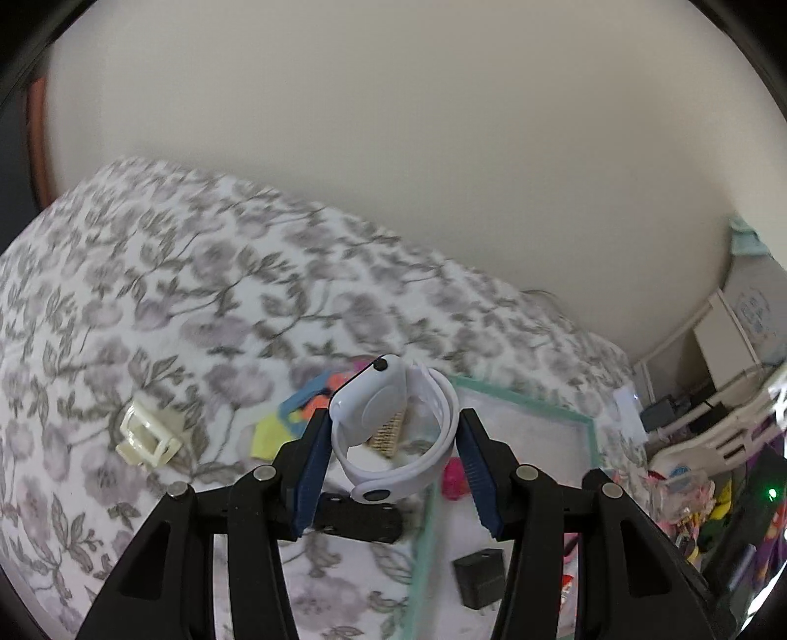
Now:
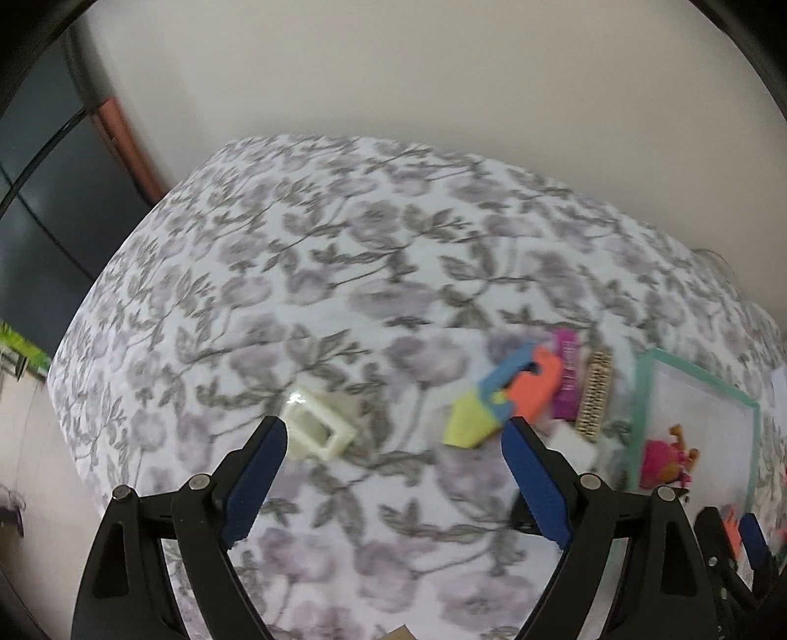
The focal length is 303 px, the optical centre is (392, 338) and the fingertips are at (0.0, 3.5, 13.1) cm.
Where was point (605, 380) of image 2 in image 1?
[400, 404]
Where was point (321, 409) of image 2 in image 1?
[153, 424]
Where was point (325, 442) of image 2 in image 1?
[155, 452]
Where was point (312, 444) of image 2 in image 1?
[146, 454]
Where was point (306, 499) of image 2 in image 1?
[144, 503]
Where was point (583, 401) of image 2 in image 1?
[378, 422]
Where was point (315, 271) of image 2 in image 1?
[158, 301]
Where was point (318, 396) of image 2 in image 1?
[151, 412]
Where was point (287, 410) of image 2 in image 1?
[126, 424]
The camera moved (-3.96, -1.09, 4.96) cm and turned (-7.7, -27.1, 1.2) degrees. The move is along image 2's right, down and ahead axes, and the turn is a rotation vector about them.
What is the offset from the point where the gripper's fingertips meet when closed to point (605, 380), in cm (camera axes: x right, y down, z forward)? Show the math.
Match in image 1: (400, 404)
Lens distortion: too large to triangulate
Depth by eye ≈ 21.0 cm
Right of the camera ≈ 18.2 cm
Down from the camera ≈ 3.6 cm
Offset = (right, down, depth) − fingertips = (18.2, 3.6, 21.0) − (0.0, 3.5, 13.1) = (18.2, 0.1, 7.9) cm
If I closed now, would that point be between the fingertips? no
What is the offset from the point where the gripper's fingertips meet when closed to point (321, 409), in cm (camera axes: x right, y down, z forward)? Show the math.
Match in image 1: (153, 424)
Lens distortion: too large to triangulate
Depth by eye ≈ 20.9 cm
Right of the camera ≈ -5.1 cm
Down from the camera ≈ 5.1 cm
Offset = (right, down, depth) − fingertips = (-5.1, 5.1, 20.9) − (0.0, 3.5, 13.1) = (-5.1, 1.6, 7.8) cm
If I closed now, would that point be between the fingertips? no
